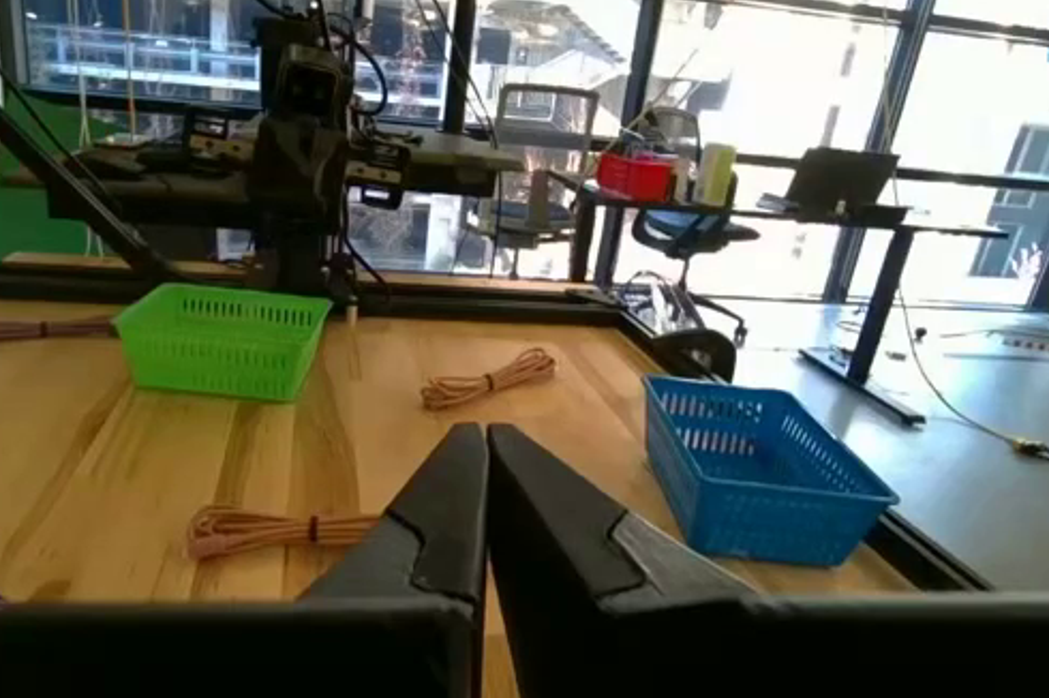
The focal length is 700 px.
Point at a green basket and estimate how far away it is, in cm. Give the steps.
Location: (215, 341)
Opposite edges: (119, 330), (313, 351)
Size in the image = √((313 − 119)² + (351 − 330)²) = 195 px
Physical size ≈ 14.8 cm
Distance = focal length × physical size ÷ size in the image = 700 × 14.8 ÷ 195 = 53.1 cm
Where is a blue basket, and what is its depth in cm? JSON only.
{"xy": [778, 497], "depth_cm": 38.2}
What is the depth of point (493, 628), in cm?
34.2
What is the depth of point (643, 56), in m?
3.519
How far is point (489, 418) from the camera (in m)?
0.557
